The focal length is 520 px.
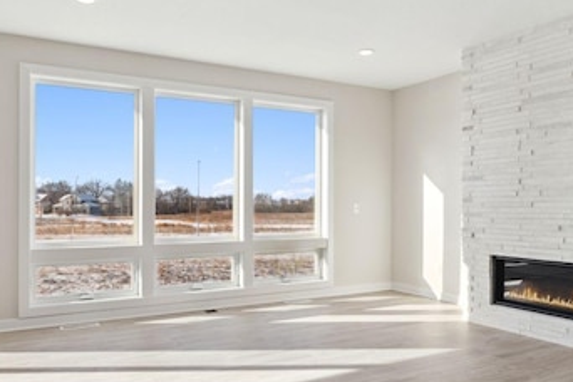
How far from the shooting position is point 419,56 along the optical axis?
5453 millimetres

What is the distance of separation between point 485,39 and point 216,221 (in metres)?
3.38

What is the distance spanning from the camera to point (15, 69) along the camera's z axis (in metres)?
4.89

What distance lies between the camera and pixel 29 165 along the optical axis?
493cm

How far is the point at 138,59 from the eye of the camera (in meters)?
5.46

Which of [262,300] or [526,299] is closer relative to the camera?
[526,299]

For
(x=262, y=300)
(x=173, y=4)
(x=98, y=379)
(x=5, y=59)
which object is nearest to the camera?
(x=98, y=379)

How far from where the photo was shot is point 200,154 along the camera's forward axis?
5913 millimetres

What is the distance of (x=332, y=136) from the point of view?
260 inches

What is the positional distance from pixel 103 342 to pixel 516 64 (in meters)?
4.34

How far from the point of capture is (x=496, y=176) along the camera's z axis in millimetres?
4842

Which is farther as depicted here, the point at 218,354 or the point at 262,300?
the point at 262,300

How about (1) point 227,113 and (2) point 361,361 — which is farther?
(1) point 227,113

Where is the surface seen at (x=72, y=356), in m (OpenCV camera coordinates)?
(-1.63, 1.27, 4.00)

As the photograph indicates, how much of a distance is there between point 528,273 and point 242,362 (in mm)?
2674

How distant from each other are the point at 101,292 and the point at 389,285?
12.0 ft

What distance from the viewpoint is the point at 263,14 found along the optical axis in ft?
14.1

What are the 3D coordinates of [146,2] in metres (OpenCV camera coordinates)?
(-1.07, -1.44, 4.06)

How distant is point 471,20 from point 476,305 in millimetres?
2639

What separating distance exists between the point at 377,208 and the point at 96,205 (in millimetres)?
3528

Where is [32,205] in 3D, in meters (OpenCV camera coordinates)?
(-2.41, 0.14, 5.01)

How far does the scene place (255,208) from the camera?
619cm

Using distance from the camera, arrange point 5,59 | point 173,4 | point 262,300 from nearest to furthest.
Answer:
1. point 173,4
2. point 5,59
3. point 262,300
